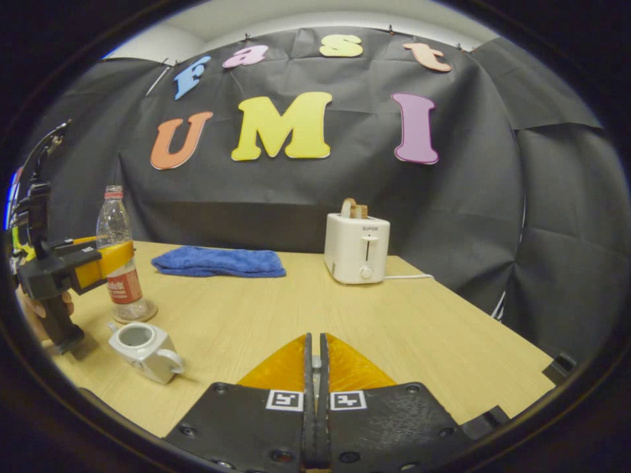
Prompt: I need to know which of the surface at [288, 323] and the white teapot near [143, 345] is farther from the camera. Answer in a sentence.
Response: I think the surface at [288, 323].

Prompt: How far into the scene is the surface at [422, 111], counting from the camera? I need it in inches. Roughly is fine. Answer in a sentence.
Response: The camera is 23 inches from the surface at [422, 111].

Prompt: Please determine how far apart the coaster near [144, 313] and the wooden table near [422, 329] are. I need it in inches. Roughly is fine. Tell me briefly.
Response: 19 inches or so.

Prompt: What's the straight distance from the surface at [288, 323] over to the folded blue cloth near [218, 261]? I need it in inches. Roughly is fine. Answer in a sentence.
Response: It comes to 13 inches.

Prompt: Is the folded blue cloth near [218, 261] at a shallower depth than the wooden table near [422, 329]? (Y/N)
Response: N.

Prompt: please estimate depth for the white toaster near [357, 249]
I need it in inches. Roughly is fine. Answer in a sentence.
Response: The camera is 19 inches from the white toaster near [357, 249].

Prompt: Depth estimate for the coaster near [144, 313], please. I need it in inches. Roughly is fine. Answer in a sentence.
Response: Its depth is about 10 inches.

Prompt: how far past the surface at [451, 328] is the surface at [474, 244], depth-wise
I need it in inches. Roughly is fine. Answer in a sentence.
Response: Depth difference is 15 inches.

